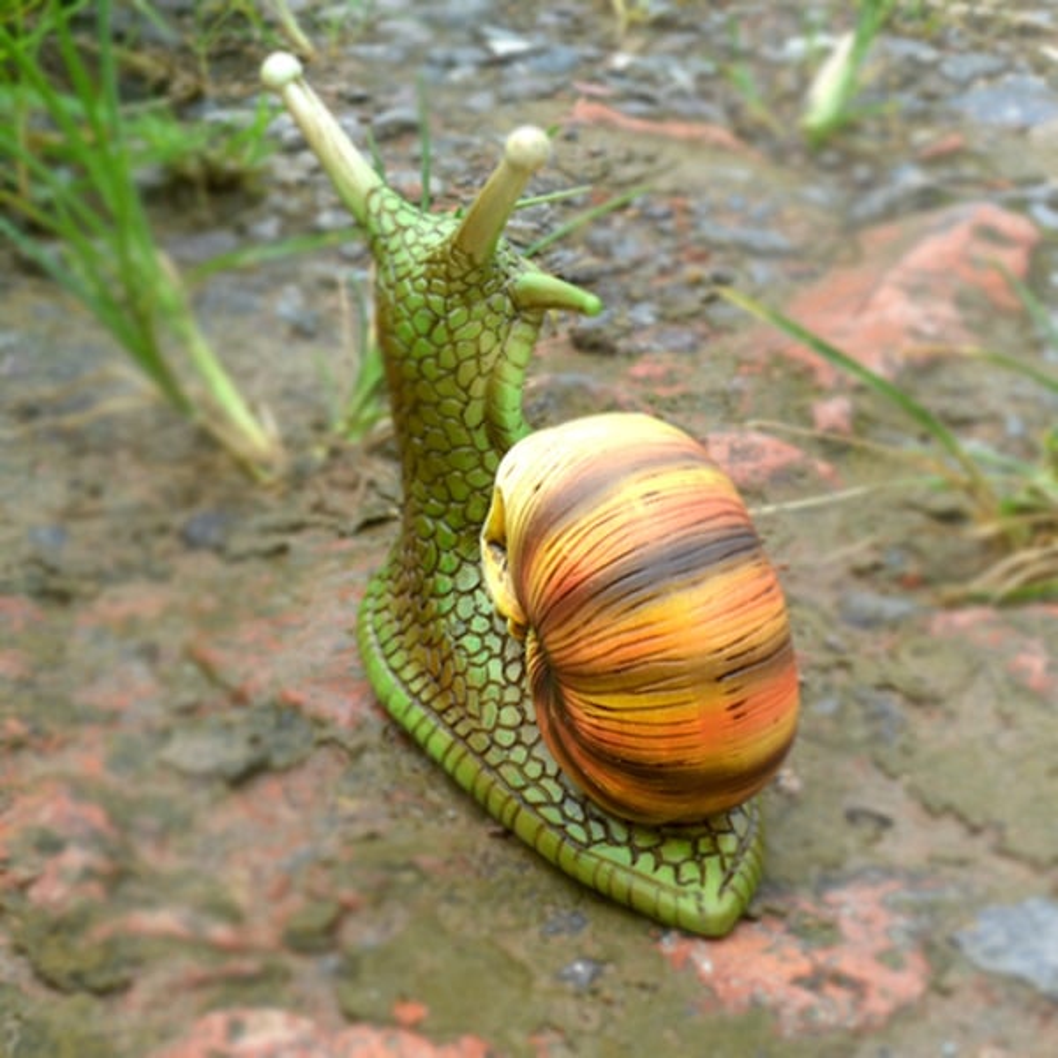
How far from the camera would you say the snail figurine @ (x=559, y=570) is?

In camera coordinates, the snail figurine @ (x=559, y=570) has a depth of 29.5 centimetres.

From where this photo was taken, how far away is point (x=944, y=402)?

The estimated depth of point (x=944, y=402) from the camera is 44.0 centimetres.

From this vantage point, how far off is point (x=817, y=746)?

Point (x=817, y=746) appears at a camera distance of 35.4 centimetres.

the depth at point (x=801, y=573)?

Measured from the camera, point (x=801, y=573) is 37.9 centimetres away.

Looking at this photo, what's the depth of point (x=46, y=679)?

In this image, the depth of point (x=46, y=679) is roughly 37.9 centimetres.

